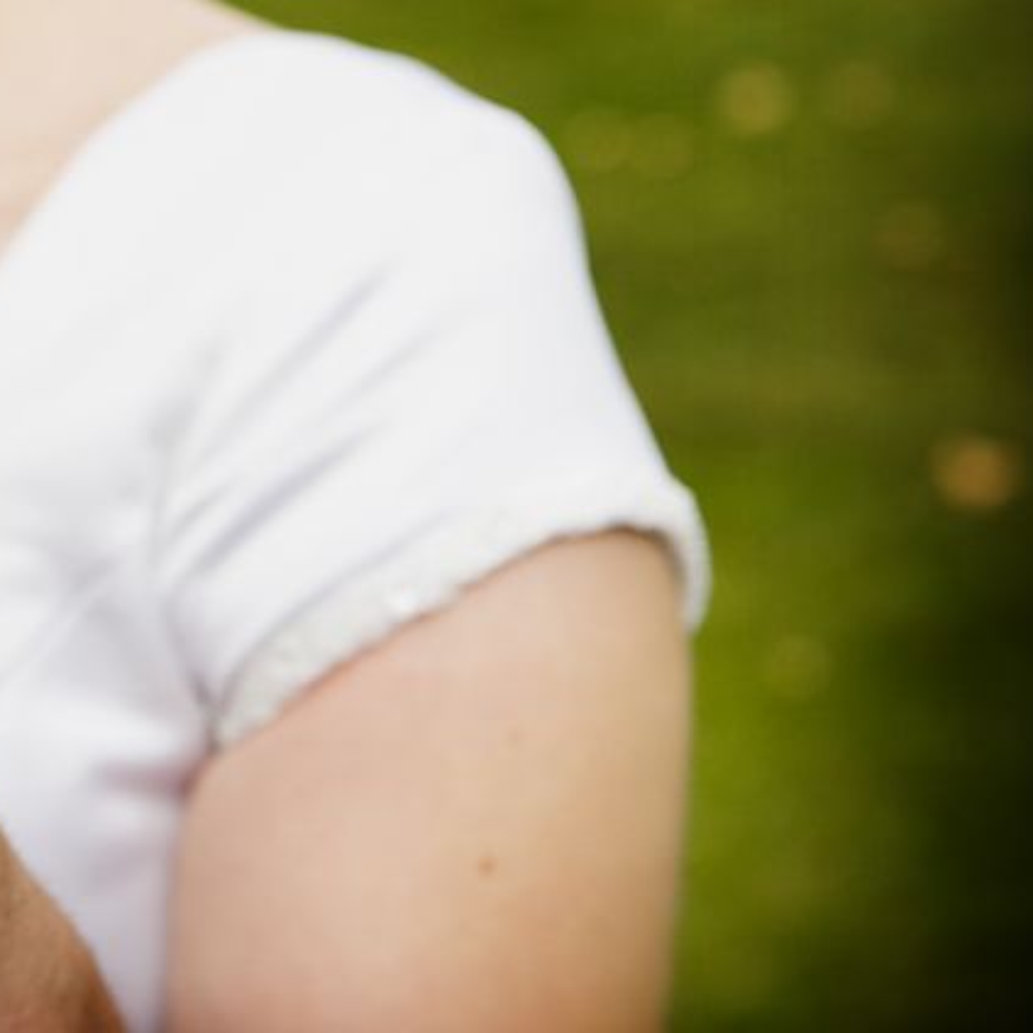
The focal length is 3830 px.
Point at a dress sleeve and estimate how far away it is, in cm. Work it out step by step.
Pixel: (399, 399)
Edge pixels: (228, 741), (521, 120)
Apparent size = sqrt((521 - 228)^2 + (741 - 120)^2) = 687 px
Real size ≈ 11.8 cm
Distance = focal length * real size / apparent size = 3830 * 11.8 / 687 = 65.8 cm
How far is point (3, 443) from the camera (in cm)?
68.3
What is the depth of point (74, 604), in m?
0.68
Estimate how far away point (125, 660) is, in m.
0.68
